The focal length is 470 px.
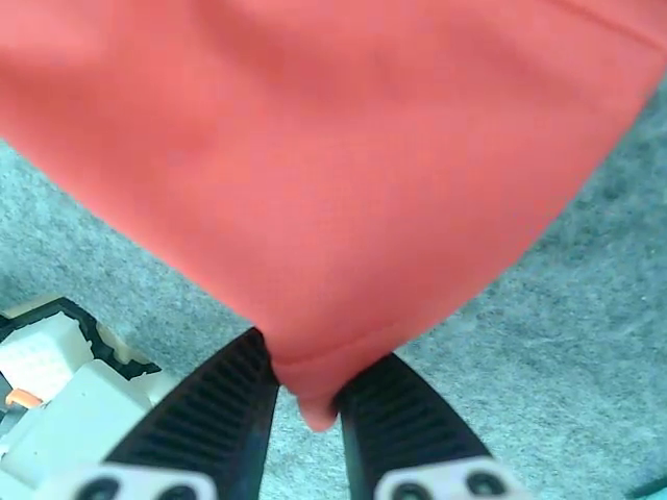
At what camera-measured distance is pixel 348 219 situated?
0.386ft

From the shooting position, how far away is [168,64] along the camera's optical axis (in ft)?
0.395

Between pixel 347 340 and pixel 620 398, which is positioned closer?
pixel 347 340

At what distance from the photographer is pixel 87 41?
0.124m

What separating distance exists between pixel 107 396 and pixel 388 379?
148mm

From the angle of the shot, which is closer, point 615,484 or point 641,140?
point 641,140

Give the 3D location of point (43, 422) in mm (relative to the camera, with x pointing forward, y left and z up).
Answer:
(182, 116, -66)

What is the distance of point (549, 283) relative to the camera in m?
0.147

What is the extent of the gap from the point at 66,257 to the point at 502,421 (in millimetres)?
195

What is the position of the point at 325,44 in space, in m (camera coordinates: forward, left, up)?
(0.108, 0.004, 0.047)

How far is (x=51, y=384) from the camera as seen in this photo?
0.770ft

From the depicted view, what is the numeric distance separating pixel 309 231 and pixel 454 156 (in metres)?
0.041

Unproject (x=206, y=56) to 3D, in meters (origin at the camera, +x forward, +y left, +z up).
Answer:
(0.117, 0.034, 0.048)

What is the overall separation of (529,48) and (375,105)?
0.035 m

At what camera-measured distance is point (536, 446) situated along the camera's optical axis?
0.634 ft

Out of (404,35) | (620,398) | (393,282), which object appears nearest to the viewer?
(404,35)

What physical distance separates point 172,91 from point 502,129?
0.083 meters

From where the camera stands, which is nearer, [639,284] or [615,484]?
[639,284]

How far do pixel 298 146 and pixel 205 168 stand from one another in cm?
2.8

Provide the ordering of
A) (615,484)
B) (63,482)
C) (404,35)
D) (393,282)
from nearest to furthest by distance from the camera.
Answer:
(63,482), (404,35), (393,282), (615,484)

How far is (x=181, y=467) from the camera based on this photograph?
80 mm

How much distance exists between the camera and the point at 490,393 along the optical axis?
0.182 meters

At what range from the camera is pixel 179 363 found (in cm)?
22.5
